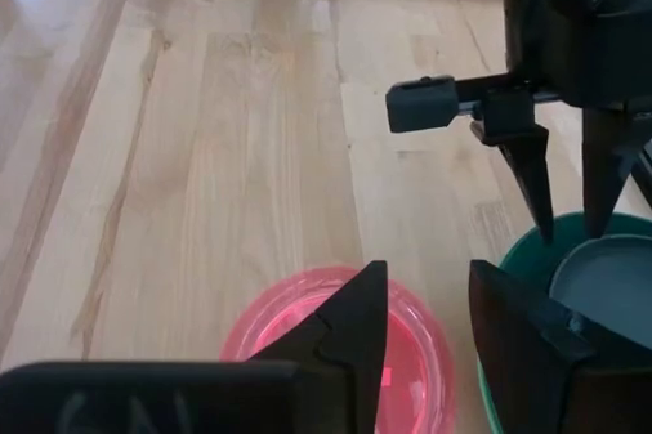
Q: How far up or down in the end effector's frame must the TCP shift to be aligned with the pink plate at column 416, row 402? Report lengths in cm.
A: down: 16.3 cm
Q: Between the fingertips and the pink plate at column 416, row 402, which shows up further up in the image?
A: the fingertips
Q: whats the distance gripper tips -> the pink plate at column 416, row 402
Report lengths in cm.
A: 20.0 cm
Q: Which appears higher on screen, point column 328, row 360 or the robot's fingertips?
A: the robot's fingertips
